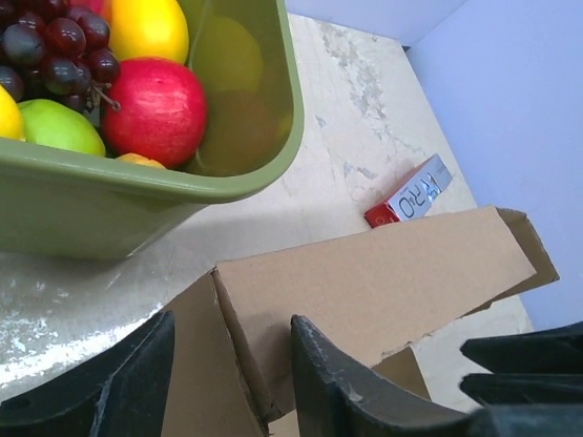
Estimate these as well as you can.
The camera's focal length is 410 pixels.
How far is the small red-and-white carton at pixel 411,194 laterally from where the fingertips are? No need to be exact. 21cm right
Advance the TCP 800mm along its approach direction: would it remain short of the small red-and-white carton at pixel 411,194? no
